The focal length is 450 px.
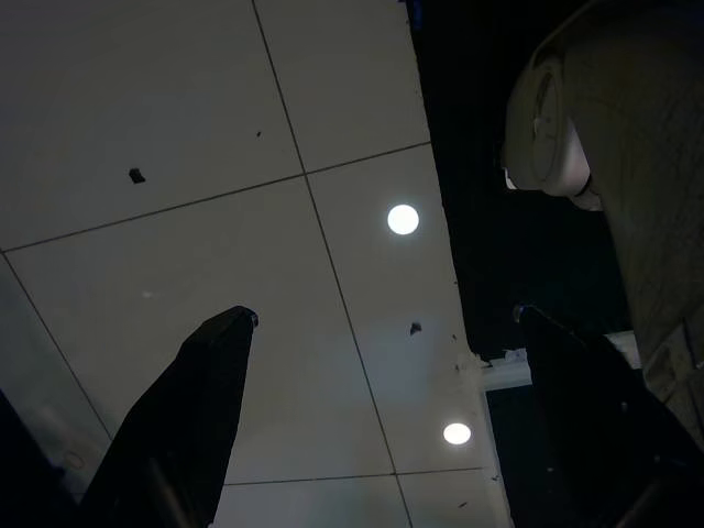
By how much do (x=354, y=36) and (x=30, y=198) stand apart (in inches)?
26.45

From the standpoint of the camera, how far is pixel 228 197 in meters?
0.751

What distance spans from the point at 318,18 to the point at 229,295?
0.480 meters

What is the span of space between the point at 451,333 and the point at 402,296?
0.109 m

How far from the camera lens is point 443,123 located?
639 mm

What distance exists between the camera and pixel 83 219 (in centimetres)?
82.9

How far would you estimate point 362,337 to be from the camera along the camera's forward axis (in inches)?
31.72

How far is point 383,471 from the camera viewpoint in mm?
908

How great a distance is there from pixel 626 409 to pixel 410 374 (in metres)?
0.770

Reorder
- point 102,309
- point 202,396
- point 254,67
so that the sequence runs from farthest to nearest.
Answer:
point 102,309 → point 254,67 → point 202,396

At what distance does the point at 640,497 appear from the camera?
66 mm

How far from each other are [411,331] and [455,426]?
21.5 centimetres

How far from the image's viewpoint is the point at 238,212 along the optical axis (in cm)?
75.8

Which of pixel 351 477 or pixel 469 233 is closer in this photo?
pixel 469 233

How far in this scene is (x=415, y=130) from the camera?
2.147ft

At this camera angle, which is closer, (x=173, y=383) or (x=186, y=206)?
(x=173, y=383)

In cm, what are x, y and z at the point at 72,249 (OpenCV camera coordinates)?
(-54.0, -2.5, 84.8)

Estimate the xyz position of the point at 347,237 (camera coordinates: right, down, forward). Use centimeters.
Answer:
(-1.5, -4.1, 73.9)

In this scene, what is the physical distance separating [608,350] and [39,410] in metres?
1.238

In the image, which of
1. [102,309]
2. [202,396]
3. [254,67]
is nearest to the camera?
[202,396]

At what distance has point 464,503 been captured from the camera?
89.9 cm

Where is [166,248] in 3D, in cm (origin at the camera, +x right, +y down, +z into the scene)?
(-34.3, -2.6, 81.1)
